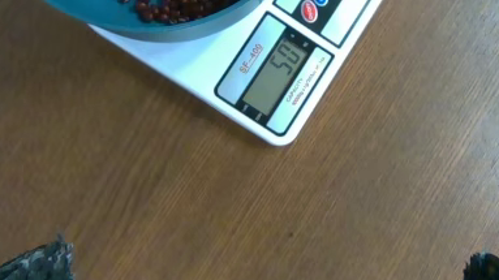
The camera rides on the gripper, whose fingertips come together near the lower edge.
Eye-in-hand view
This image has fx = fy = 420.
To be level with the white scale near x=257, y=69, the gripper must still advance 20 cm.
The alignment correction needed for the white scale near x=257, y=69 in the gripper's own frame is 1 cm to the left and 2 cm down.
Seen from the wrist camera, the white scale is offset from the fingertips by 1 cm to the left.
